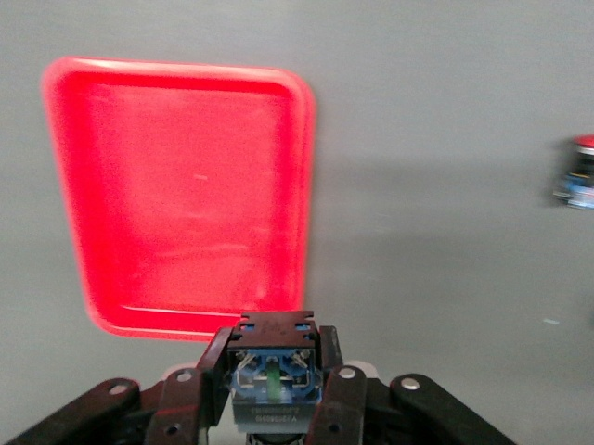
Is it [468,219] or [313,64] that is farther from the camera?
[468,219]

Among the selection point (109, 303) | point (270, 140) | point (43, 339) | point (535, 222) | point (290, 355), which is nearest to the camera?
point (290, 355)

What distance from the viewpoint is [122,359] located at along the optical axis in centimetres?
52.3

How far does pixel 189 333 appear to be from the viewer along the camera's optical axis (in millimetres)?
470

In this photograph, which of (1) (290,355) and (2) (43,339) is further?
(2) (43,339)

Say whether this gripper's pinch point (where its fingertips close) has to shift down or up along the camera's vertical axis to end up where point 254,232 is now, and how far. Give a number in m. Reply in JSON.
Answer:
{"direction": "up", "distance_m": 0.055}

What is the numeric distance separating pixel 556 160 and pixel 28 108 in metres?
0.585

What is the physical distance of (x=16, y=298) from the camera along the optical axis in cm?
48.6

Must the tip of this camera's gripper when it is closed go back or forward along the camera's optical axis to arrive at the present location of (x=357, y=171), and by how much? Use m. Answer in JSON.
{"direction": "forward", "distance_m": 0.243}

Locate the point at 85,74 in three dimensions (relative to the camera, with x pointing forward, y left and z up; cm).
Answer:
(35.7, 21.4, 15.2)

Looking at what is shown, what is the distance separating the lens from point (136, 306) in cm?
48.4

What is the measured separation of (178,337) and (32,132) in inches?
11.72

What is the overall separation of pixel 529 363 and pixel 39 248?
2.239 ft

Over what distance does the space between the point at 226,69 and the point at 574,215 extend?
16.79 inches

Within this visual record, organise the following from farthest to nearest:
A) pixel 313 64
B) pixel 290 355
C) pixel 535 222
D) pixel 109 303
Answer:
pixel 109 303 > pixel 535 222 > pixel 313 64 > pixel 290 355

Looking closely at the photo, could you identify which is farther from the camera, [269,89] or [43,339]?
[43,339]

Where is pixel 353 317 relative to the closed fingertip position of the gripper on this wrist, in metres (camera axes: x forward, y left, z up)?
(0.320, -0.082, -0.060)

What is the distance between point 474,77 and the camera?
366mm

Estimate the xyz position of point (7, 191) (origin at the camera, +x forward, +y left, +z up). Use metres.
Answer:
(0.427, 0.350, 0.042)

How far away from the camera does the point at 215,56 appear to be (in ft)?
1.194

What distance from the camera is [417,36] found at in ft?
1.160

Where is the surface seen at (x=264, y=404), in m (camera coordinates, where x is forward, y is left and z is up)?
(0.139, 0.014, -0.070)

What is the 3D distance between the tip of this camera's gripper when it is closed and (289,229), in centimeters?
27.0

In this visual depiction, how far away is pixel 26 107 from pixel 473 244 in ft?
1.757

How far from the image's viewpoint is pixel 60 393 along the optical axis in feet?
1.809

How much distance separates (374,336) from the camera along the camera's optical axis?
49.6 centimetres

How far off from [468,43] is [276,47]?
191 millimetres
